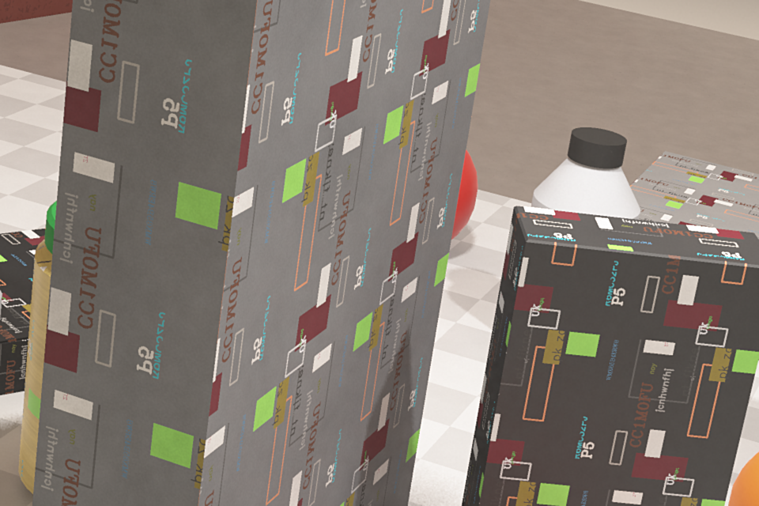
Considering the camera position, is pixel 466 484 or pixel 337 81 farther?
pixel 466 484

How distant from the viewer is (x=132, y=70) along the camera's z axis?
55.1cm

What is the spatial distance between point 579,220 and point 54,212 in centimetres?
22.0

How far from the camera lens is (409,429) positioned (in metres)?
0.778

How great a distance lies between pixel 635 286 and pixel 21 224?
0.514 metres

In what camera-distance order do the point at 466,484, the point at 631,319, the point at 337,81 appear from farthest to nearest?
the point at 466,484, the point at 631,319, the point at 337,81

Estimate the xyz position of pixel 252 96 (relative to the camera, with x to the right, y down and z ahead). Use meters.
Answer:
(-0.037, -0.046, 0.542)

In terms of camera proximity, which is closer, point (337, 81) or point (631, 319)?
point (337, 81)

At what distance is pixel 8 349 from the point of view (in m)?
0.869

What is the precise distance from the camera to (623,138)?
3.239 ft

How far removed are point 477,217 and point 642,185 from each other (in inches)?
5.02

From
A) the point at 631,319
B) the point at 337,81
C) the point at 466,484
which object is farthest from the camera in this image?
the point at 466,484

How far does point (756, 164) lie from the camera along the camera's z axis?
4.171m

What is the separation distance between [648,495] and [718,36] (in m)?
4.748

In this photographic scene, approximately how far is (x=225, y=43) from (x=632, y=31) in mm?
4789

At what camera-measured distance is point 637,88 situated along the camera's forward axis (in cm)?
464.6

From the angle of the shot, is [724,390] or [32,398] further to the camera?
[32,398]

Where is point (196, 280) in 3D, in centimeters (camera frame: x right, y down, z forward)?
(-5.6, 0.8, 56.3)

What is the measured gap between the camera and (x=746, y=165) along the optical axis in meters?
4.155

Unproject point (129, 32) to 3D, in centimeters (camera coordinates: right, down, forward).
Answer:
(-7.4, -6.5, 54.7)

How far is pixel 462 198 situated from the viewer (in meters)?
1.097

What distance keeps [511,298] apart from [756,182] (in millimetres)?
523

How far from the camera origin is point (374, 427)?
73.2 centimetres
